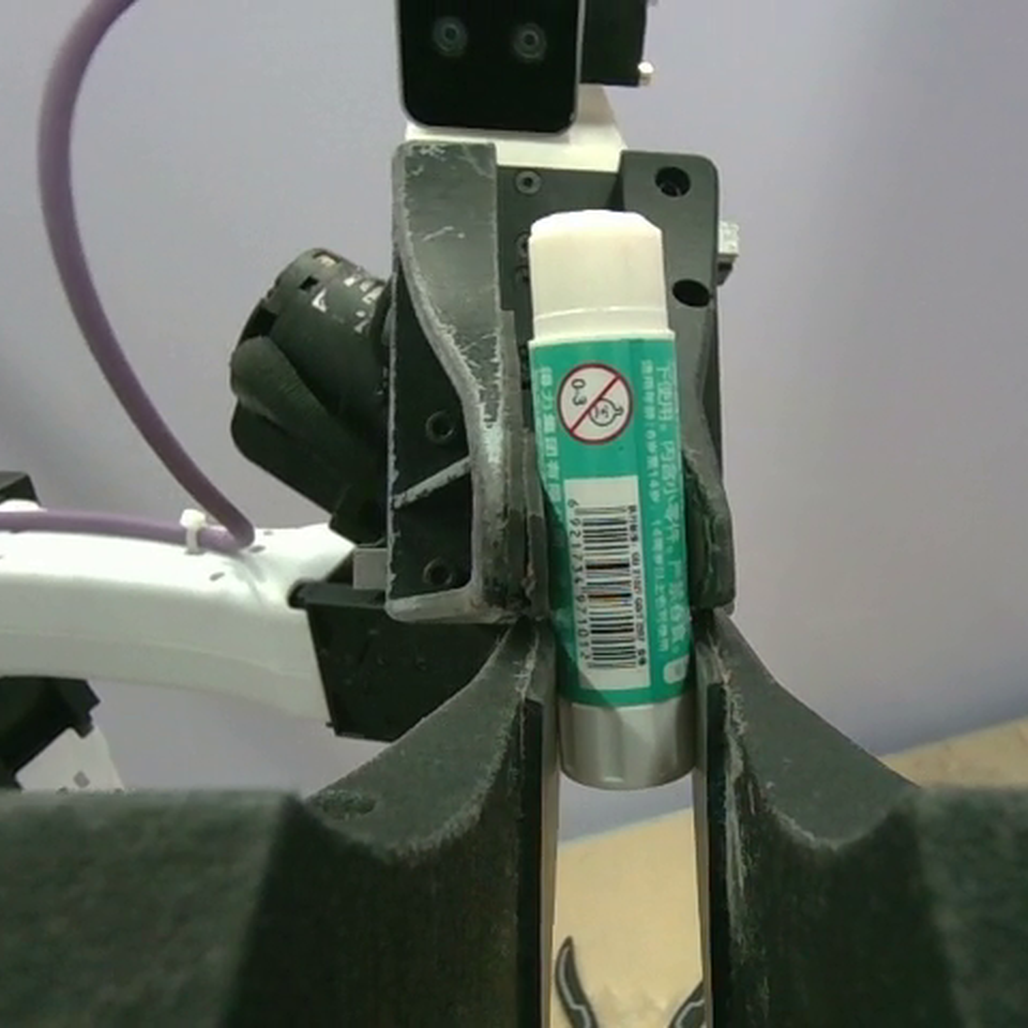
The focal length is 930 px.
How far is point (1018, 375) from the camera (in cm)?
72.5
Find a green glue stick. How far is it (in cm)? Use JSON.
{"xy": [605, 343], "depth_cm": 11.9}
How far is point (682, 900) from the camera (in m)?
0.705
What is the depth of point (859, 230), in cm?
66.5
